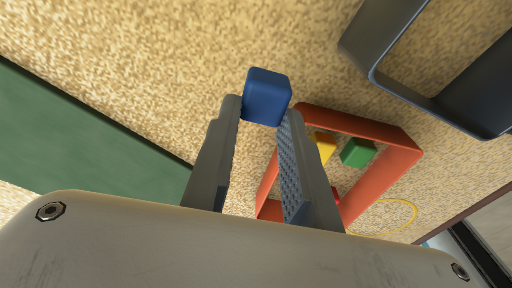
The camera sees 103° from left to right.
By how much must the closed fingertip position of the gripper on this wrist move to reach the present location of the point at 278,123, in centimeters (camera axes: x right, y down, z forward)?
(1.1, 1.4, -1.5)

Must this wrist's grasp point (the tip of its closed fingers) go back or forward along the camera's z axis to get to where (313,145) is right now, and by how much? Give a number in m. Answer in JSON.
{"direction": "back", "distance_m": 0.042}

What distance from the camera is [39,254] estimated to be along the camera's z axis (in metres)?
0.03

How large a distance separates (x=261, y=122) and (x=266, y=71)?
32mm

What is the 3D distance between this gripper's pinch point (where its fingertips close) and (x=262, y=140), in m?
0.12

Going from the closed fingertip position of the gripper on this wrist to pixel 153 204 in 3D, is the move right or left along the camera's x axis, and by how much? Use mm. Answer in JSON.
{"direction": "left", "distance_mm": 27}

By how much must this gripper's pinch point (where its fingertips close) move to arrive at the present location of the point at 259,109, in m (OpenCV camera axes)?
(-0.001, 0.006, -0.021)

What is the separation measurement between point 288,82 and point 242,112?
0.03 meters

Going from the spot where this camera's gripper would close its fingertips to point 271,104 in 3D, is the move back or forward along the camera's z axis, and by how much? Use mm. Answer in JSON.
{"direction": "back", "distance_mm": 23}

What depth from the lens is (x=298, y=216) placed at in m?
0.08

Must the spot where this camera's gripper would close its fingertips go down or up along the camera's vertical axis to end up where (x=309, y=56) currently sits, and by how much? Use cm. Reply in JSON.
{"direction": "up", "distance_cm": 5.6}

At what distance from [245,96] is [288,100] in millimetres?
25

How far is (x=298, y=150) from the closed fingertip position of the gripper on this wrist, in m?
0.06

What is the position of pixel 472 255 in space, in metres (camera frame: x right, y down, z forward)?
(0.599, 0.308, 0.564)

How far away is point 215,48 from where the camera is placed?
19.1 cm

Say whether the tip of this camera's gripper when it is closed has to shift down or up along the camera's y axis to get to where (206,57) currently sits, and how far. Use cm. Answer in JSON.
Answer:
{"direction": "up", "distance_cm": 5.7}

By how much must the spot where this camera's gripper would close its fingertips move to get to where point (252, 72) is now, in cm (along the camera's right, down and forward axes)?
(-0.5, -1.6, -2.1)

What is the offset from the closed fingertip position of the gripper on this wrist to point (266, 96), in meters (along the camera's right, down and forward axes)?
(0.003, -0.001, -0.026)

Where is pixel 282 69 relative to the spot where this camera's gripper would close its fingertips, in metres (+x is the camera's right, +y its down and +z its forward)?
(0.023, -0.047, 0.058)

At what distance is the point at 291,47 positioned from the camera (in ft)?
0.62
